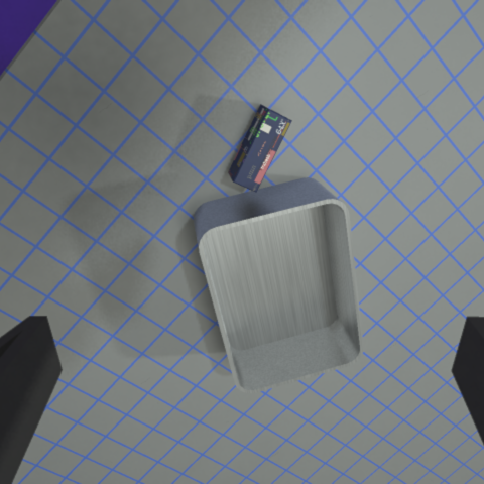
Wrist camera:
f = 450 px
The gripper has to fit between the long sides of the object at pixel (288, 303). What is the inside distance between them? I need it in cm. About 10.2cm.
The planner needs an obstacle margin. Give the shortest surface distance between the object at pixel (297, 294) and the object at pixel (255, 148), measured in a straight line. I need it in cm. About 0.7cm.
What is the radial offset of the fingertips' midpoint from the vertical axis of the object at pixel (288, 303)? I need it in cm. About 13.8cm.
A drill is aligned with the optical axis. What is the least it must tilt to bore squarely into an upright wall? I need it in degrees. About 65 deg.
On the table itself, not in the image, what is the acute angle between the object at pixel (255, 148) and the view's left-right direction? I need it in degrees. About 64 deg.
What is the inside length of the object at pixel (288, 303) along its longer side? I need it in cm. About 14.3cm.
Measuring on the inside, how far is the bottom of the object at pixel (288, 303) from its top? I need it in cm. About 5.3cm.
